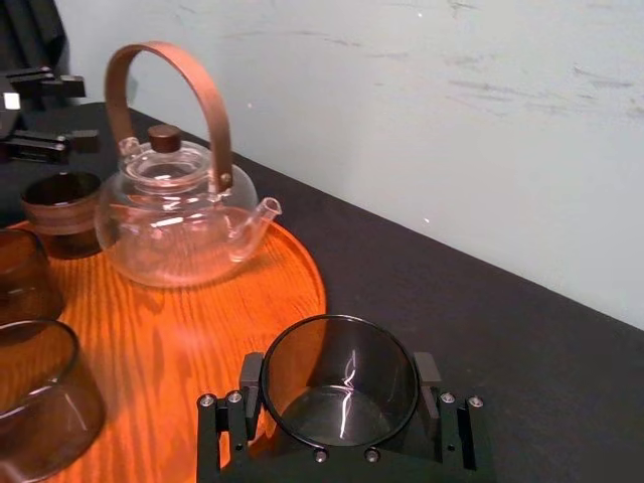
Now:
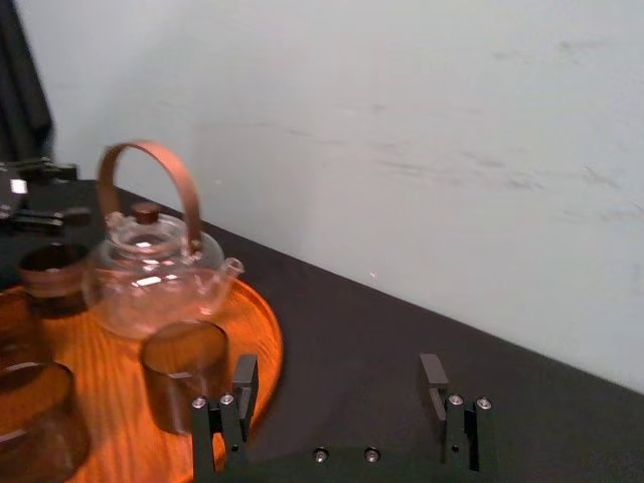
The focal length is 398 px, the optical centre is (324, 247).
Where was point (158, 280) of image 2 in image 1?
[181, 220]
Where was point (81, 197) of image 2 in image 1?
[98, 122]
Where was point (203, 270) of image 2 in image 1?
[233, 209]
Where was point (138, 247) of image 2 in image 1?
[156, 179]
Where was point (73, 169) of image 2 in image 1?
[80, 83]
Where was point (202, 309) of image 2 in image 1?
[233, 255]
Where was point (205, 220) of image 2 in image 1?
[236, 152]
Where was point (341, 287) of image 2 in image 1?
[390, 234]
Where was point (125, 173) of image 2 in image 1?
[143, 93]
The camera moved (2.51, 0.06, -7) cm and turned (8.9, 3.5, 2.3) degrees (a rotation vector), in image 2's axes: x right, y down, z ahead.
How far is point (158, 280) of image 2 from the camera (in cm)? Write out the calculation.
In image 1: (181, 220)
Lens distortion: small
Corrected for the turn = (181, 220) rotated by (-8.9, -3.5, -2.3) degrees = (153, 288)
Parallax in y = 288 - 280 = 8 px, too small to triangulate
Estimated depth ≈ 37.4 cm
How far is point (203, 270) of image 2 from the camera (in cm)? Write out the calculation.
In image 1: (233, 209)
Lens distortion: small
Corrected for the turn = (233, 209) rotated by (-8.9, -3.5, -2.3) degrees = (207, 275)
Parallax in y = 275 - 270 = 5 px, too small to triangulate
Estimated depth ≈ 39.3 cm
